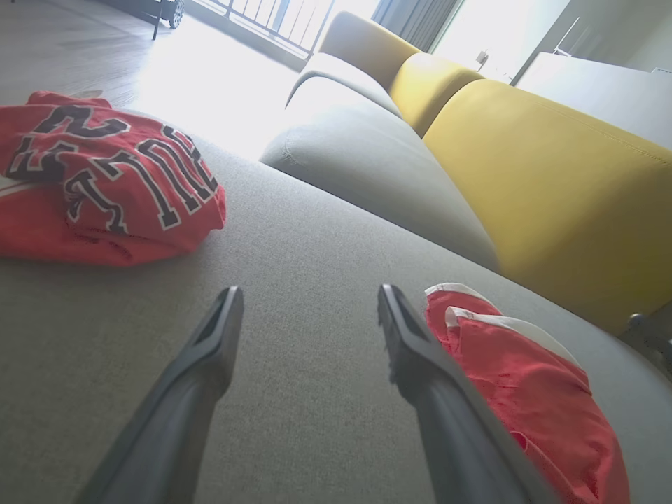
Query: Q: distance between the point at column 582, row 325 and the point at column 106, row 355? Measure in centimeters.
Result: 63.8 centimeters.
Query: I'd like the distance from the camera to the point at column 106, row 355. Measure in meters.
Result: 0.176 meters.
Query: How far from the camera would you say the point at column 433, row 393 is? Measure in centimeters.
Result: 7.1 centimeters.
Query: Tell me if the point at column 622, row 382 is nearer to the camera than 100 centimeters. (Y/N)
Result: Y.
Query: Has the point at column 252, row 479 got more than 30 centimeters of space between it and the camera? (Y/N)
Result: N.
